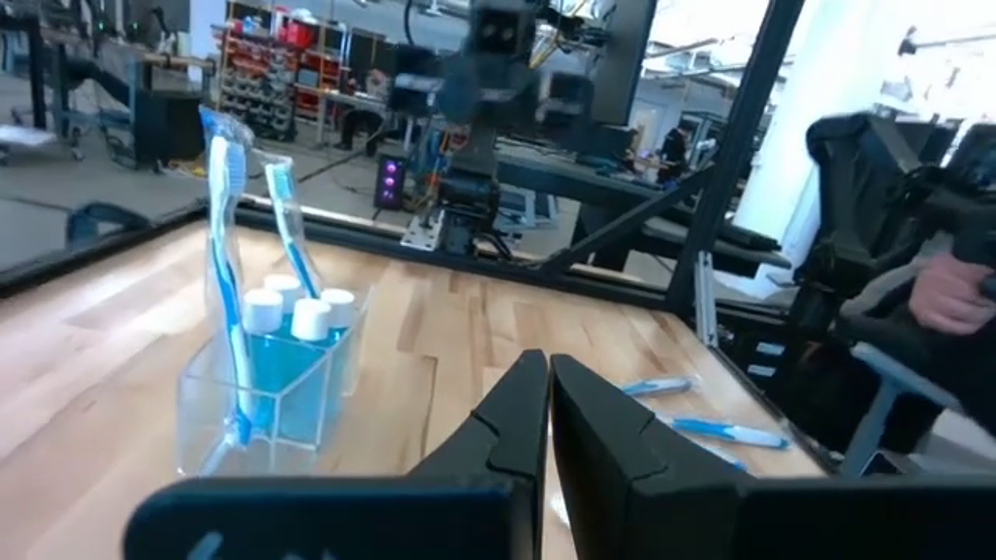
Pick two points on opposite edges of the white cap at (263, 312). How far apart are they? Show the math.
True size ≈ 2.8 cm
Edges: (263, 290), (263, 333)
Apparent size = 333 - 290 = 43 px
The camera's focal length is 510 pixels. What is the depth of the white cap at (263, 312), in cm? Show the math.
Distance = focal length · true size / apparent size = 510 · 2.8 / 43 = 33.2 cm
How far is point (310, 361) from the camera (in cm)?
32.8
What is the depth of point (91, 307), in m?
0.45
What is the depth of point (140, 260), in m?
0.56
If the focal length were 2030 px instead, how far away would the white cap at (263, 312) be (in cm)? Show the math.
Distance = focal length · true size / apparent size = 2030 · 2.8 / 43 = 132.2 cm
